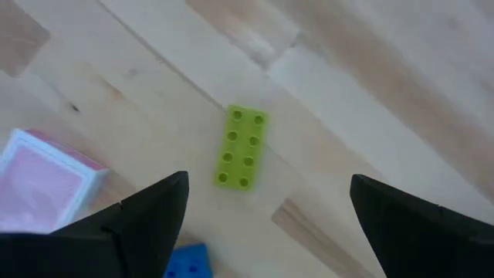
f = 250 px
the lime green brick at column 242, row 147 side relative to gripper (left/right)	left
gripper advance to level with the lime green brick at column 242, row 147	3 in
